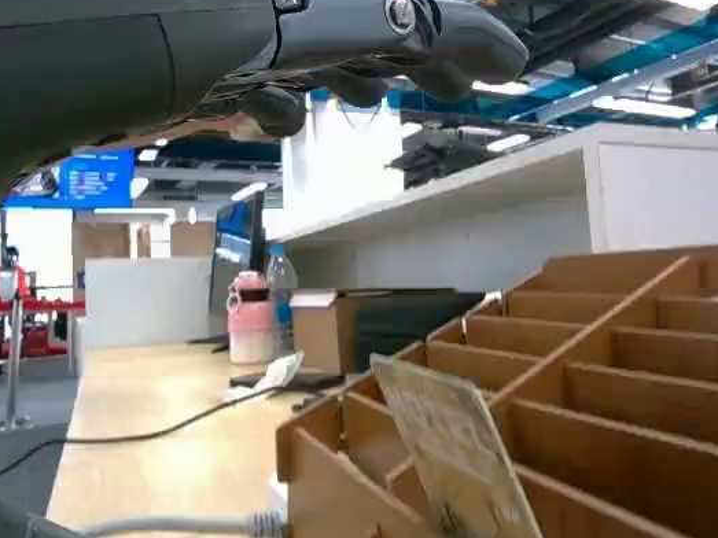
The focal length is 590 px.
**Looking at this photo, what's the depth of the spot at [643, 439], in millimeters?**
135

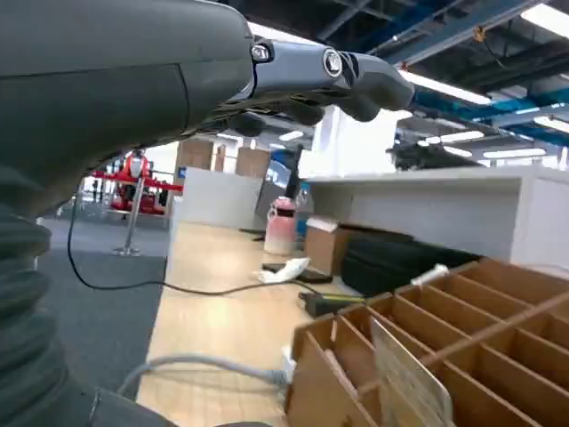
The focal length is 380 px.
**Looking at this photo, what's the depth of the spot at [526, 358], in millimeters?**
178

